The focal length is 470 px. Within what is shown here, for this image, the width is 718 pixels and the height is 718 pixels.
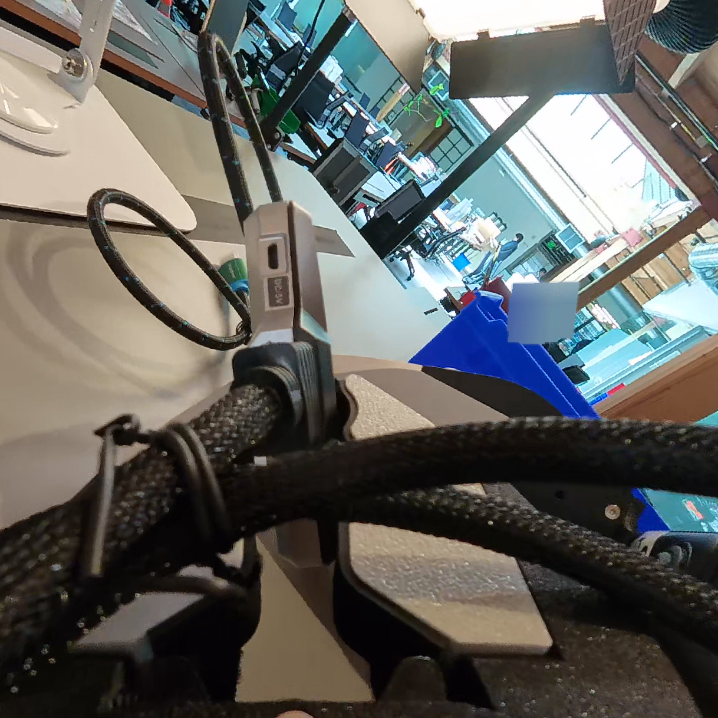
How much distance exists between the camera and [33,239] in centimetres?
20.9

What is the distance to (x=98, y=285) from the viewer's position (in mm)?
224

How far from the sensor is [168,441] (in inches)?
2.60

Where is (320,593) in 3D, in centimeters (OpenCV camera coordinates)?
(-1.8, 10.7, 20.4)

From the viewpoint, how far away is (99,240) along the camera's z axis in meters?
0.200

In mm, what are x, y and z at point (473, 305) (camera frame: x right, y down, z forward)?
(105, -47, 488)

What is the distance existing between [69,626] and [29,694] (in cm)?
1.0

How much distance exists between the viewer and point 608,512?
0.640 feet

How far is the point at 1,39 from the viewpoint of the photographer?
0.970 feet

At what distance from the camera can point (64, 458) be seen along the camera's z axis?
150 millimetres

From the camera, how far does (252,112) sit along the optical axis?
0.572 feet

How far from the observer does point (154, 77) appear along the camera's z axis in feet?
5.957

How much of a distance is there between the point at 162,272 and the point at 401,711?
27.2 cm

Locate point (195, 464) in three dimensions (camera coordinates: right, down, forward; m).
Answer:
(-0.024, 0.015, 0.064)
